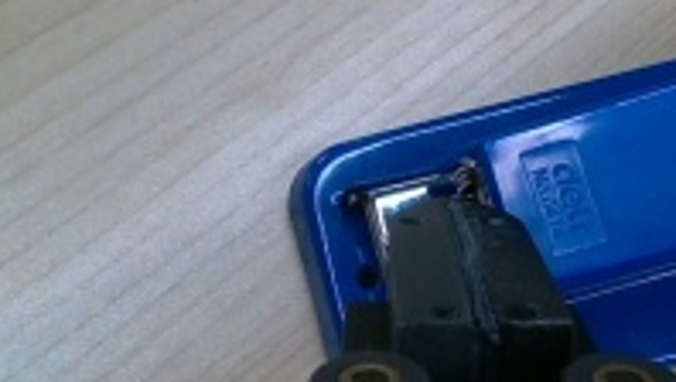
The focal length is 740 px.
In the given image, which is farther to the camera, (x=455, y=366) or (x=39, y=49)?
(x=39, y=49)

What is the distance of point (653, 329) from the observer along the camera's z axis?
12.0 centimetres

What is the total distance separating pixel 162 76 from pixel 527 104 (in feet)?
0.22

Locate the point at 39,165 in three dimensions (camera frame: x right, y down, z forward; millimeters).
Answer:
(-51, -4, 130)

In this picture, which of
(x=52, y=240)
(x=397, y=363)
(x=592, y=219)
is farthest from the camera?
(x=52, y=240)

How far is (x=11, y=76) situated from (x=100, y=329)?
0.05 m

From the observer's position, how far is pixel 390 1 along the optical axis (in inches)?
5.85

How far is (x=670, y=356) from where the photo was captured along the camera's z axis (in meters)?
0.12

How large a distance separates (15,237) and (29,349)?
0.75 inches

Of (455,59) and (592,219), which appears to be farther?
(455,59)

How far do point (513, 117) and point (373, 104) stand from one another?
0.03m

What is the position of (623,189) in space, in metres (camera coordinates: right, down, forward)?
(0.041, 0.000, 0.106)

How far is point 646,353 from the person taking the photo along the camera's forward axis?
4.65 inches

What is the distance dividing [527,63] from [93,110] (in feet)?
0.27

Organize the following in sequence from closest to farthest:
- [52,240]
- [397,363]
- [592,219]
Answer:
[397,363]
[592,219]
[52,240]

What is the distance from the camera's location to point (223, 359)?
123mm

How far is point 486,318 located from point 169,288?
64mm

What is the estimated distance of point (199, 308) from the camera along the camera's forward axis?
125mm

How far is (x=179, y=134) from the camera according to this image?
0.442ft

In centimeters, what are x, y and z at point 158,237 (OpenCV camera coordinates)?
(-3.0, 0.8, 12.8)

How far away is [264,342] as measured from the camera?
124 mm

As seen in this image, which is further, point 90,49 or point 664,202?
point 90,49

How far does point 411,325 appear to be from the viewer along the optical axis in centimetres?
7.9
